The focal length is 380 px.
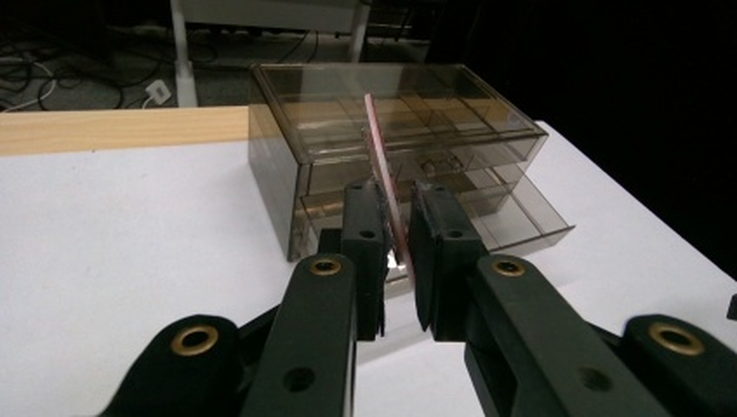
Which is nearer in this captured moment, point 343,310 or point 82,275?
point 343,310

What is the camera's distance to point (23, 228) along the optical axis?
27.1cm

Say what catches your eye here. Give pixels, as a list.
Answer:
- thin pink strip (379, 160)

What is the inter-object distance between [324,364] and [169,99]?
66.91 inches

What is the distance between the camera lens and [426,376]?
0.864ft

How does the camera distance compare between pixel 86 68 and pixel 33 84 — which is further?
pixel 86 68

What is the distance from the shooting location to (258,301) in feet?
0.897

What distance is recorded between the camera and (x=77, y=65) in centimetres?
152.4

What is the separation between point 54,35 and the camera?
1.403m

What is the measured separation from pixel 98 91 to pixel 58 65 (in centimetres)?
24.1

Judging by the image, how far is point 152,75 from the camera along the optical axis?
5.220 ft

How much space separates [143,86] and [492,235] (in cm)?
163.3

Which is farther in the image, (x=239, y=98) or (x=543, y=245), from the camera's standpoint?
(x=239, y=98)

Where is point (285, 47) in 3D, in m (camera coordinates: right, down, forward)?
(-0.436, -0.863, 2.023)

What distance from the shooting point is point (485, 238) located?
0.373m

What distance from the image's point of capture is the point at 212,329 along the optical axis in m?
0.062

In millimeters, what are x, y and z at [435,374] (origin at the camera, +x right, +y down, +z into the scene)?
(49, 118, 265)

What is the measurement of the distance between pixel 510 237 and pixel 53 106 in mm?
1621
